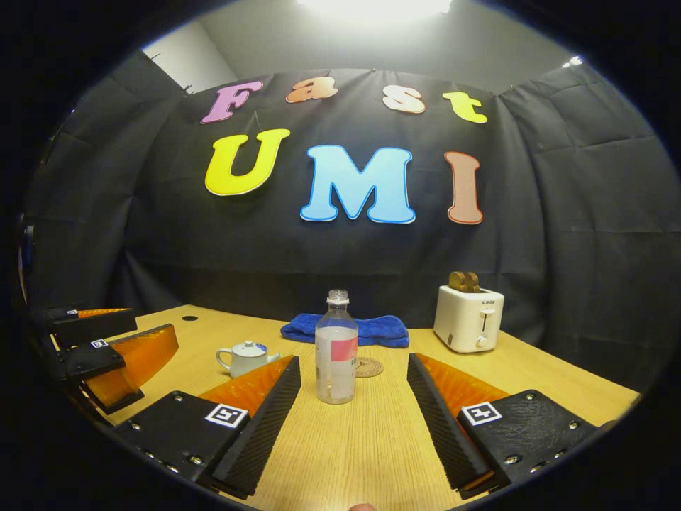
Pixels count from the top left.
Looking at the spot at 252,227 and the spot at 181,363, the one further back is the spot at 252,227.
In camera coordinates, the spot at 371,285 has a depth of 26.0 in.
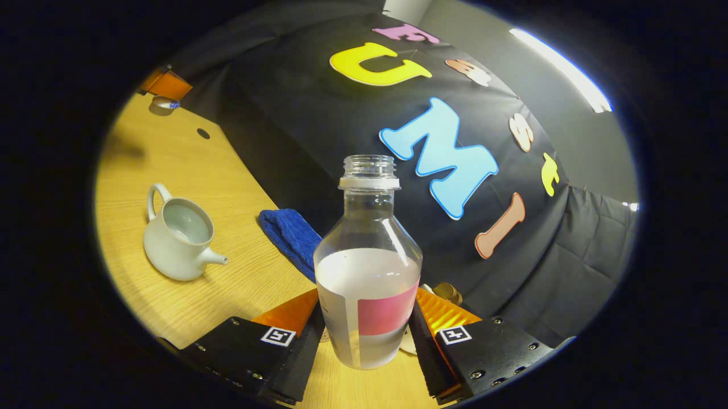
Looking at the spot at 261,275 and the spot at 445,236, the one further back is the spot at 445,236.
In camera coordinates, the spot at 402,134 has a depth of 17.3 in.
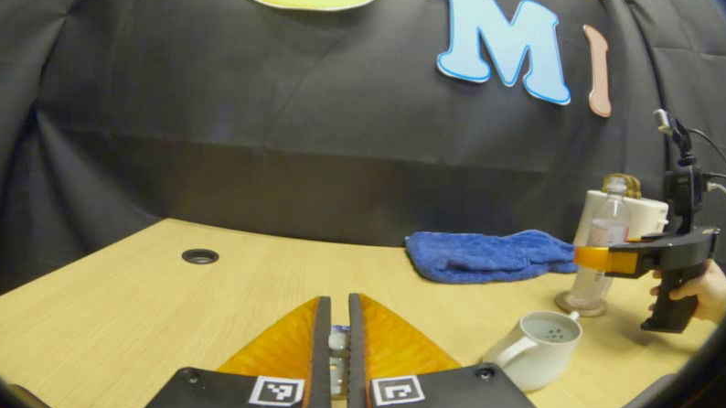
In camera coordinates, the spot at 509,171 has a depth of 23.2 in.
